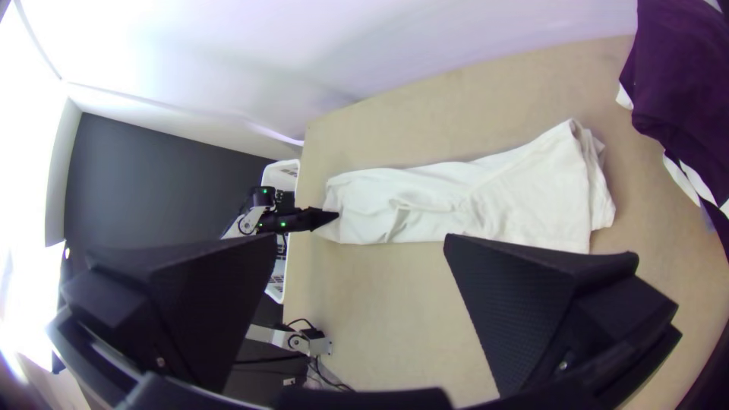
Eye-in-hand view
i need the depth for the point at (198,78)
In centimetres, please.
It's 72.1 cm away.
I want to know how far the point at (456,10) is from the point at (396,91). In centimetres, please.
24.8 cm
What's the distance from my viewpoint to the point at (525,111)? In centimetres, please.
35.1 cm from the camera.
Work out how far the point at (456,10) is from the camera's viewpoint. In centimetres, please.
Estimated at 40.2 cm.
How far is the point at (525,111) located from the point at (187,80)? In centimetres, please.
It's about 98.3 cm.
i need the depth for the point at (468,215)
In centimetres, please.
I'd say 40.1 cm.
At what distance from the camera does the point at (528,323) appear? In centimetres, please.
5.0 cm from the camera.
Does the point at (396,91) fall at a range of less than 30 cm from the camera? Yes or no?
no
